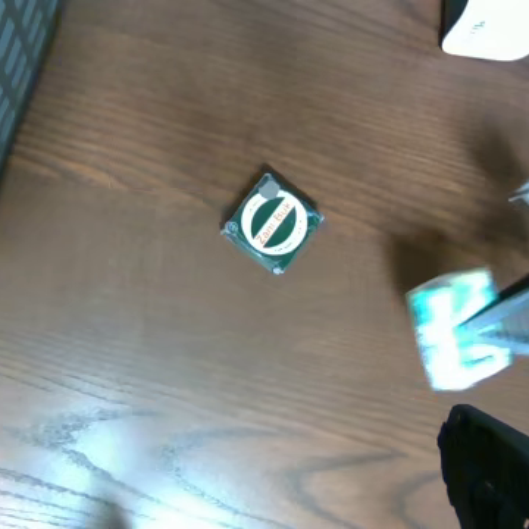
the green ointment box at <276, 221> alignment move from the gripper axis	6.0cm right / 7.3cm down.
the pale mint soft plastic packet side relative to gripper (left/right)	Right.
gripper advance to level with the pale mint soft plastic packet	20.8cm.
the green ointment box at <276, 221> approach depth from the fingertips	30.9cm.
